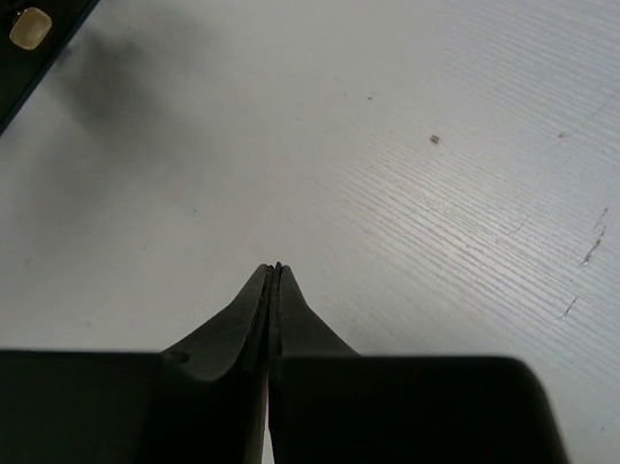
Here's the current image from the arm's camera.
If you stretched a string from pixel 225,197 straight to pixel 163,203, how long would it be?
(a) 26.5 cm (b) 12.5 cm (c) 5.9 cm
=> c
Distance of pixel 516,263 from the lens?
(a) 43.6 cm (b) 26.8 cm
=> b
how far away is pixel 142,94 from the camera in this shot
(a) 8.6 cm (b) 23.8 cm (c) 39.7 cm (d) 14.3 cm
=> c
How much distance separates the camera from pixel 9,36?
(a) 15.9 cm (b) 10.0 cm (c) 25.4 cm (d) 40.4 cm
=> d
